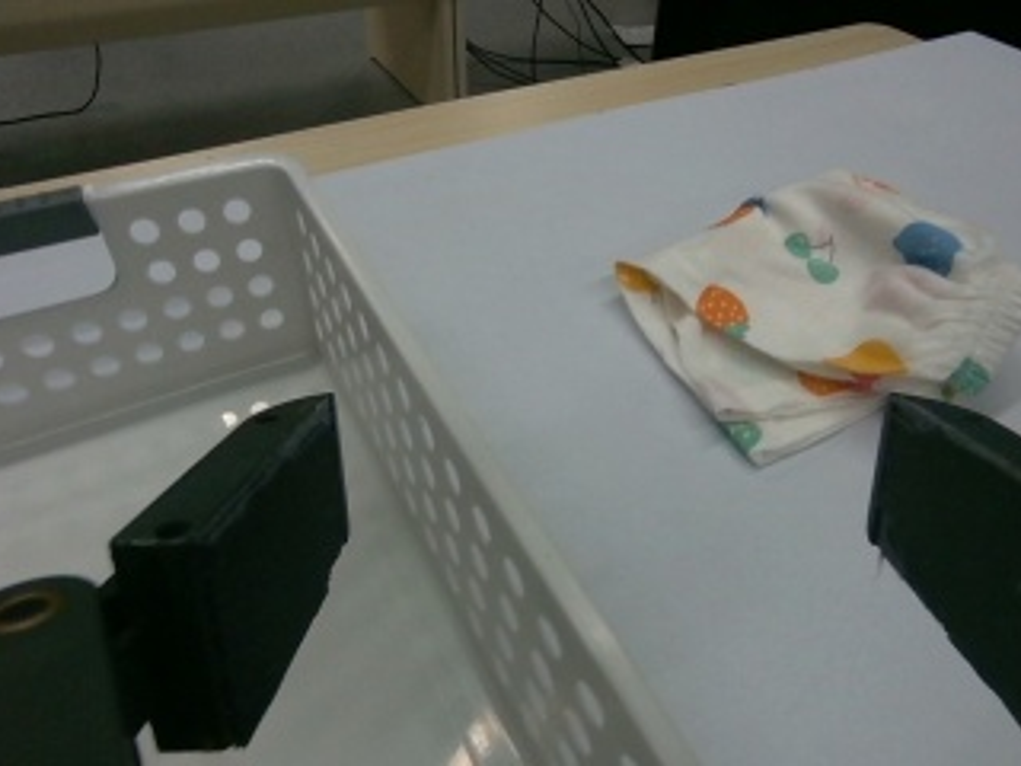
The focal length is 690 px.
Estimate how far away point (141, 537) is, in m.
0.063
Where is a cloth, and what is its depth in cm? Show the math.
Pixel: (840, 298)
Opposite edges: (667, 364), (998, 249)
Size in pixels = √((998 − 667)² + (364 − 249)²) = 350 px
Actual size ≈ 14.3 cm
Distance = focal length × actual size ÷ size in pixels = 690 × 14.3 ÷ 350 = 28.2 cm
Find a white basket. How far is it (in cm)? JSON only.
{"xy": [244, 295], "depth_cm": 25.5}
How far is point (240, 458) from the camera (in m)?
0.078
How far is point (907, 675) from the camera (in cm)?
20.2
